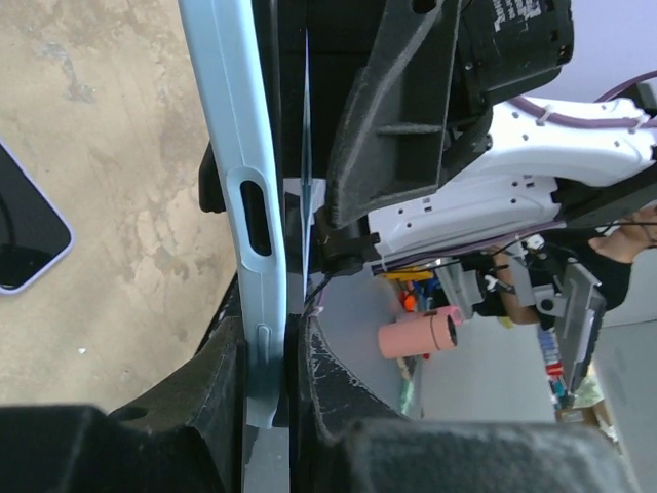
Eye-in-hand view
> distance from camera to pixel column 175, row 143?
0.481 metres
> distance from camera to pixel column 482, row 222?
0.490 metres
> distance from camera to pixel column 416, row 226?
0.515 metres
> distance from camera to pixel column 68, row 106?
0.366 metres
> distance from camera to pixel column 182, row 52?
0.536 metres
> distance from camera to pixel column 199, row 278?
0.461 metres
